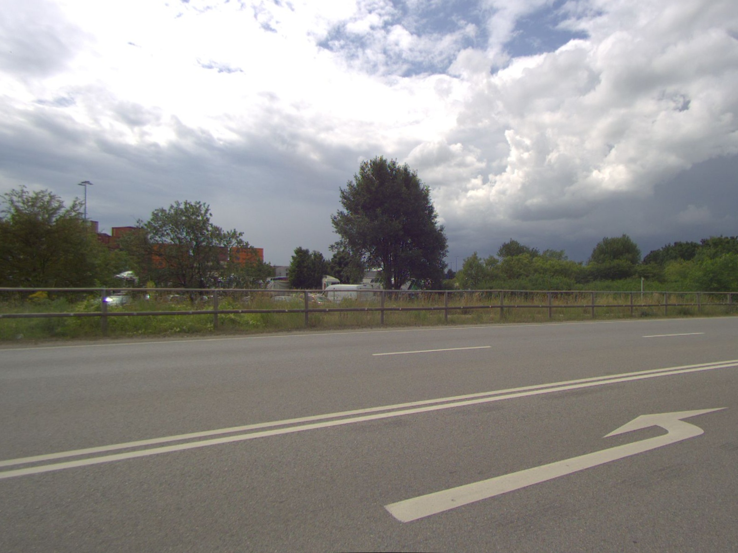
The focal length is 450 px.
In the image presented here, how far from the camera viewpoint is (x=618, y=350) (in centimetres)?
947

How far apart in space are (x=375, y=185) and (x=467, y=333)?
29974 mm

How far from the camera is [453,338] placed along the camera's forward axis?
36.3 ft

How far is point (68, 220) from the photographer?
17858 millimetres

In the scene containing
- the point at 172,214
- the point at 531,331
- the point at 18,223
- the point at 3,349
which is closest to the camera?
the point at 3,349

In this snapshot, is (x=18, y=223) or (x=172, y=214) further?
(x=172, y=214)

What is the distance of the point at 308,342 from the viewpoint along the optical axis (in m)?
10.1

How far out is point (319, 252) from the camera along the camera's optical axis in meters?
67.3

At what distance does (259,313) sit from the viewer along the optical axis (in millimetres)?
14346

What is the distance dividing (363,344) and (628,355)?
5506 mm

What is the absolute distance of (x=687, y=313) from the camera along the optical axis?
2019 centimetres

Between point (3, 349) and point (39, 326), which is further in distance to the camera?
point (39, 326)

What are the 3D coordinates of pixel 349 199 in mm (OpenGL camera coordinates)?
(-1681, 6734, -41366)

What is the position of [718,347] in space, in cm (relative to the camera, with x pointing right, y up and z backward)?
(808, -158, -1010)

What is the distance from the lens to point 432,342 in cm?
1053

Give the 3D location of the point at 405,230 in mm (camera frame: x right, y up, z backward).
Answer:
(3316, 4004, -40827)

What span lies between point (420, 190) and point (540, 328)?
30.1 m

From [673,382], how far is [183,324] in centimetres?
1082

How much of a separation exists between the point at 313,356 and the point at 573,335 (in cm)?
742

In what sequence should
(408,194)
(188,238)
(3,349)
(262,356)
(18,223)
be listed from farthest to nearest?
1. (408,194)
2. (188,238)
3. (18,223)
4. (3,349)
5. (262,356)

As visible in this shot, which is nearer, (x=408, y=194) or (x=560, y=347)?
(x=560, y=347)

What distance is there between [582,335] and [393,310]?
7316 millimetres

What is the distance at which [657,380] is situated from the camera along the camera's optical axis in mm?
6594
